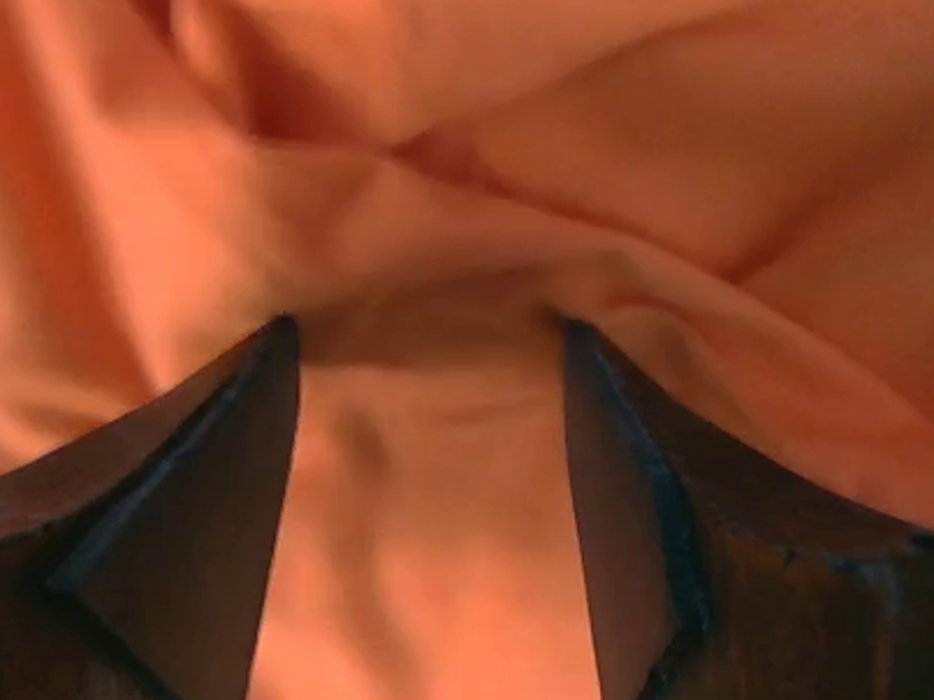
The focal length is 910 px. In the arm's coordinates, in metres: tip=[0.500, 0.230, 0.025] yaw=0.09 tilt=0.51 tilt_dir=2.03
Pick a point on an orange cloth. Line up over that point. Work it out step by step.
Orange cloth: at (733, 28)
Where the gripper would land: (428, 344)
Error right in the image ≈ 0.044 m
Error up in the image ≈ 0.051 m
Image right, in the arm's axes = (cos(yaw), sin(yaw)) = (cos(0.09), sin(0.09)) = (0.996, 0.090)
Image up, in the arm's axes = (-sin(yaw), cos(yaw)) = (-0.090, 0.996)
Move = error right * image right + error up * image up = 0.044 * (0.996, 0.090) + 0.051 * (-0.090, 0.996) = (0.039, 0.055) m
New position = tip + move = (0.500, 0.230) + (0.039, 0.055) = (0.539, 0.285) m
Distance to move = sqrt(0.039^2 + 0.055^2) = 0.067 m
Already lined up (within 0.02 m)? 0.067 >= 0.02, so no
